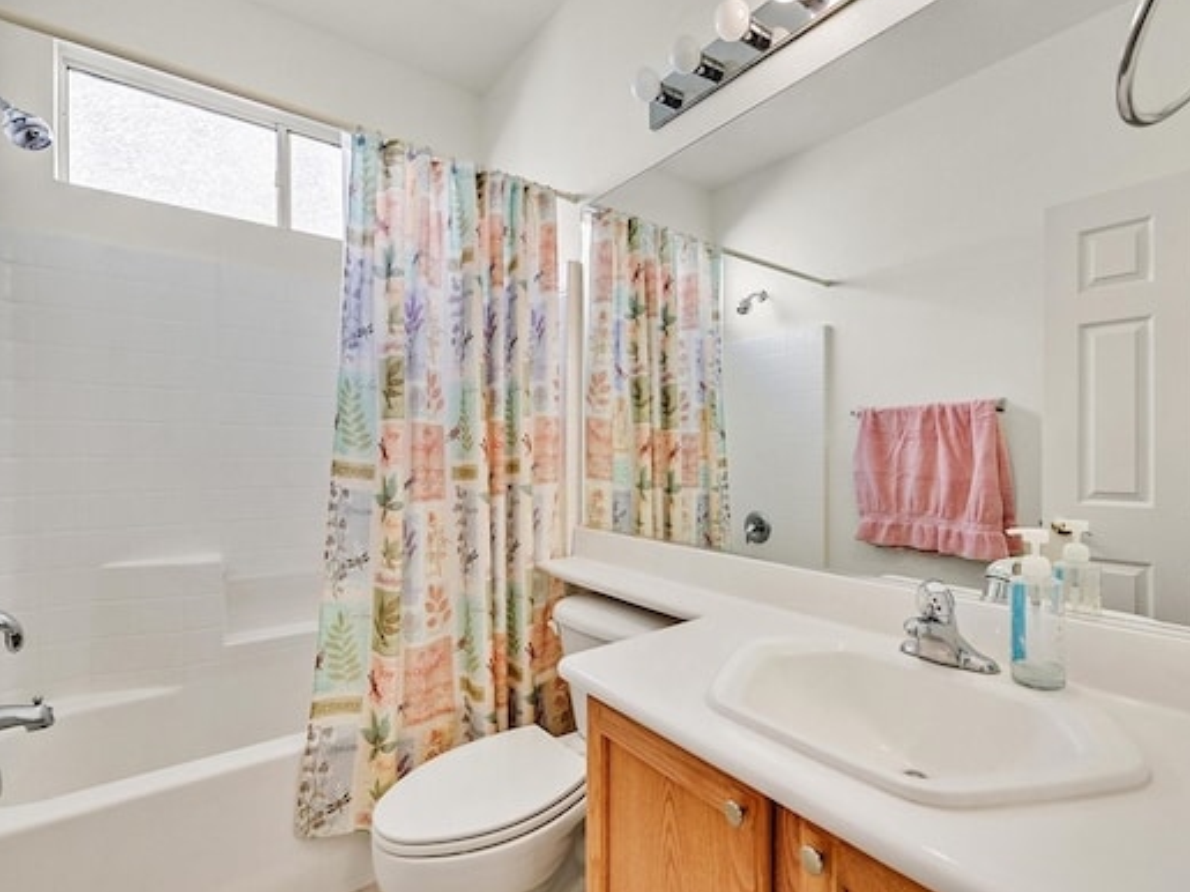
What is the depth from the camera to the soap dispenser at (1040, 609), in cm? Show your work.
Edges: (1035, 527), (1038, 689)
Physical size across the view: about 23.1 cm
Apparent size = sqrt((1038 - 1035)^2 + (689 - 527)^2) = 162 px
Focal length: about 580 px
Distance = focal length * physical size / apparent size = 580 * 23.1 / 162 = 82.7 cm
